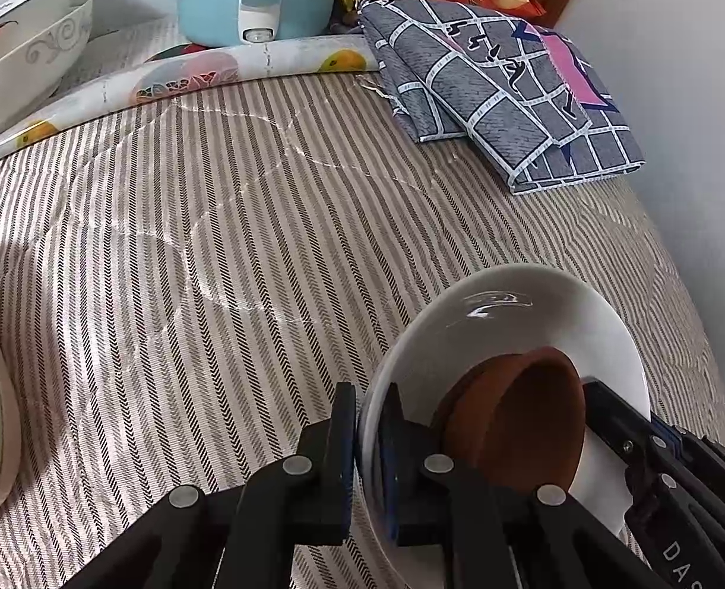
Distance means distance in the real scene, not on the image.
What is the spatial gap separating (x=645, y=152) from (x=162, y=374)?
581 mm

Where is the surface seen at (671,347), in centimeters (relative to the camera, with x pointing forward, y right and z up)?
(22.6, 26.4, -4.4)

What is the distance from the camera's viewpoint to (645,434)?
3.88 inches

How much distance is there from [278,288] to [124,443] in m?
0.10

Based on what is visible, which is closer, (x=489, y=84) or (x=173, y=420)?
(x=173, y=420)

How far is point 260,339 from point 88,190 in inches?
5.91

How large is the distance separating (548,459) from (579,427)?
18 mm

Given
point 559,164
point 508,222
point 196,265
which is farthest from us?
point 559,164

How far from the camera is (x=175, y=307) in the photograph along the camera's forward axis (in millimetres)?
159

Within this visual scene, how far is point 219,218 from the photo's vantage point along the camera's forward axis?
18.4 cm

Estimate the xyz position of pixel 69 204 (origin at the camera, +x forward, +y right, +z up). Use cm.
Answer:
(16.6, -18.0, 5.6)

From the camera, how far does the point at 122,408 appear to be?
13.4 centimetres

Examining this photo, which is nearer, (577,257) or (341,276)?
(341,276)

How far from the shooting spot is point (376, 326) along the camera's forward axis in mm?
178

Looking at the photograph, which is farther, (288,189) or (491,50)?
(491,50)

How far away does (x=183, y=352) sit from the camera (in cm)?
15.1

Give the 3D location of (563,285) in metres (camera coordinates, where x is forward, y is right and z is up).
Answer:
(0.122, 0.075, 0.003)

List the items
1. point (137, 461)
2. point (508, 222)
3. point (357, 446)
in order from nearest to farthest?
point (357, 446) → point (137, 461) → point (508, 222)

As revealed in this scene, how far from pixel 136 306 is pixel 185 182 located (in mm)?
79

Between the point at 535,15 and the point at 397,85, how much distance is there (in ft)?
0.61

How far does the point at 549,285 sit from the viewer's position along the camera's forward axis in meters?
0.12

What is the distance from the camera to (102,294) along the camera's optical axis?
0.496ft

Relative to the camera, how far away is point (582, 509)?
5.9 centimetres
